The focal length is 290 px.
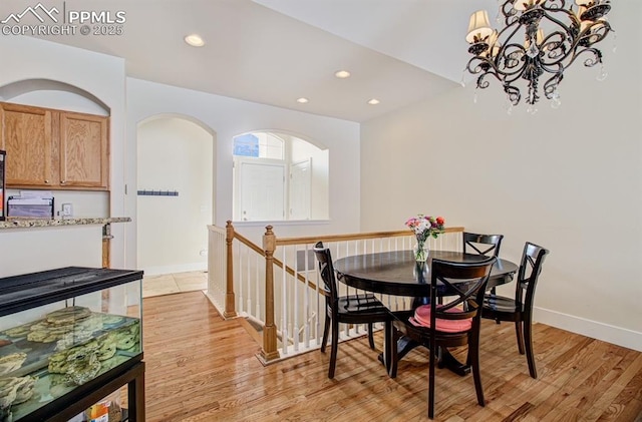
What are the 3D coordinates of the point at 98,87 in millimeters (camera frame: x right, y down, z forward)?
(-2425, -1346, 3189)

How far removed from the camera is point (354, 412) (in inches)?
72.1

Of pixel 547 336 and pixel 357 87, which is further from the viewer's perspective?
pixel 357 87

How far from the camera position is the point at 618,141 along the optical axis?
8.98 ft

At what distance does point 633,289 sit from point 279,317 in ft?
13.5

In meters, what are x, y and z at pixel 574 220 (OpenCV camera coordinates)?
(2.61, 0.09, 3.02)

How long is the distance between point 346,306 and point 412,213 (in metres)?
2.83

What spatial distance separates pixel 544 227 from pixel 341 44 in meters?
2.96

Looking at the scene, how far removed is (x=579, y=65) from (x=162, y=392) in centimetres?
475

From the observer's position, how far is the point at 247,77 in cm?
379

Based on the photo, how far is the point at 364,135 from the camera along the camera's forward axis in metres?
5.79

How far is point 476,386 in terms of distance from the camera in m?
1.89

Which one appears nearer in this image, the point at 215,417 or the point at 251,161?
the point at 215,417

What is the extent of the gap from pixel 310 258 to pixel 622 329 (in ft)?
13.1

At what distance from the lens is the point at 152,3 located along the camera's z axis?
2482mm

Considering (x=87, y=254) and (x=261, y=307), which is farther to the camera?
(x=261, y=307)

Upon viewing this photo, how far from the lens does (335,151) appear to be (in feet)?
18.6

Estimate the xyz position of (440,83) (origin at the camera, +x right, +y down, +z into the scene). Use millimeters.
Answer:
(1624, -1726, 3959)

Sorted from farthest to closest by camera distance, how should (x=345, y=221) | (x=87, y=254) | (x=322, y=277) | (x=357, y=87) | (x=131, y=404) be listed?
1. (x=345, y=221)
2. (x=357, y=87)
3. (x=322, y=277)
4. (x=87, y=254)
5. (x=131, y=404)

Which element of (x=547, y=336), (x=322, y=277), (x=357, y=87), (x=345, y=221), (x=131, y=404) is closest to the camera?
(x=131, y=404)

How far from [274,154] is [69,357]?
19.2ft

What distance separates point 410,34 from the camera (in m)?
3.15

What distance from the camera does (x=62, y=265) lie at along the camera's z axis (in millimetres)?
1475
